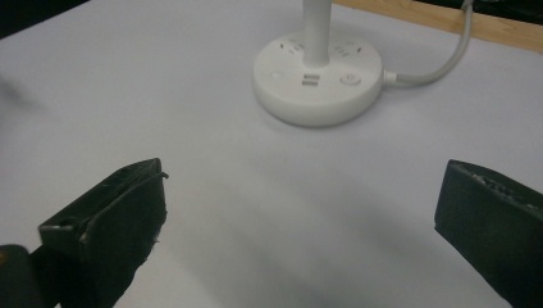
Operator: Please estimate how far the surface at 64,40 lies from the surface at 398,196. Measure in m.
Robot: 0.46m
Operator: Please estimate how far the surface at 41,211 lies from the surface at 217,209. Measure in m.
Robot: 0.14m
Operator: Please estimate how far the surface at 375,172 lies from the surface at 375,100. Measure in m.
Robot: 0.08m
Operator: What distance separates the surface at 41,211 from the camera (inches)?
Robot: 8in
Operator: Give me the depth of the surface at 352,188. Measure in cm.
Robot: 20cm
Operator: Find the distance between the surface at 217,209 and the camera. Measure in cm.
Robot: 20cm
